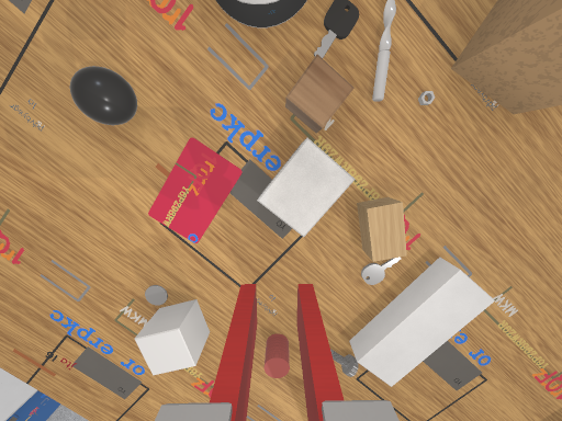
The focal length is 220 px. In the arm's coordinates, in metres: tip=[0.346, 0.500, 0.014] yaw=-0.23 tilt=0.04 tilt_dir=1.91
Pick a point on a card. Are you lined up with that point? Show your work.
Card: at (194, 191)
Where the gripper would land: (279, 236)
Error right in the picture ≈ -0.078 m
Error up in the picture ≈ 0.043 m
Picture right, in the arm's axes = (cos(yaw), sin(yaw)) = (cos(-0.23), sin(-0.23)) = (0.974, -0.228)
Picture up, in the arm's axes = (-sin(yaw), cos(yaw)) = (0.228, 0.974)
Move = error right × picture right + error up × picture up = -0.078 × (0.974, -0.228) + 0.043 × (0.228, 0.974) = (-0.066, 0.060) m
Goal = tip + move = (0.346, 0.500) + (-0.066, 0.060) = (0.280, 0.560) m
Distance to move = √((-0.066)² + 0.060²) = 0.089 m
Lined up (within 0.02 m)? 0.089 ≥ 0.02, so no
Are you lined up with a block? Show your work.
Block: at (305, 188)
Where the gripper would land: (279, 236)
Error right in the picture ≈ 0.020 m
Error up in the picture ≈ 0.052 m
Picture right, in the arm's axes = (cos(yaw), sin(yaw)) = (cos(-0.23), sin(-0.23)) = (0.974, -0.228)
Picture up, in the arm's axes = (-sin(yaw), cos(yaw)) = (0.228, 0.974)
Move = error right × picture right + error up × picture up = 0.020 × (0.974, -0.228) + 0.052 × (0.228, 0.974) = (0.031, 0.046) m
Goal = tip + move = (0.346, 0.500) + (0.031, 0.046) = (0.377, 0.546) m
Distance to move = √(0.031² + 0.046²) = 0.055 m
Lined up (within 0.02 m)? 0.055 ≥ 0.02, so no
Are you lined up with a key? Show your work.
Key: at (377, 271)
Where the gripper would land: (279, 236)
Error right in the picture ≈ 0.097 m
Error up in the picture ≈ -0.035 m
Picture right, in the arm's axes = (cos(yaw), sin(yaw)) = (cos(-0.23), sin(-0.23)) = (0.974, -0.228)
Picture up, in the arm's axes = (-sin(yaw), cos(yaw)) = (0.228, 0.974)
Move = error right × picture right + error up × picture up = 0.097 × (0.974, -0.228) + (-0.035) × (0.228, 0.974) = (0.086, -0.056) m
Goal = tip + move = (0.346, 0.500) + (0.086, -0.056) = (0.432, 0.444) m
Distance to move = √(0.086² + (-0.056)²) = 0.103 m
Lined up (within 0.02 m)? 0.103 ≥ 0.02, so no
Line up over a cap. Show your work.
Cap: at (277, 356)
Where the gripper would land: (279, 236)
Error right in the picture ≈ -0.002 m
Error up in the picture ≈ -0.111 m
Picture right, in the arm's axes = (cos(yaw), sin(yaw)) = (cos(-0.23), sin(-0.23)) = (0.974, -0.228)
Picture up, in the arm's axes = (-sin(yaw), cos(yaw)) = (0.228, 0.974)
Move = error right × picture right + error up × picture up = -0.002 × (0.974, -0.228) + (-0.111) × (0.228, 0.974) = (-0.027, -0.108) m
Goal = tip + move = (0.346, 0.500) + (-0.027, -0.108) = (0.319, 0.392) m
Distance to move = √((-0.027)² + (-0.108)²) = 0.111 m
Lined up to begin with (within 0.02 m)? 0.111 ≥ 0.02, so no
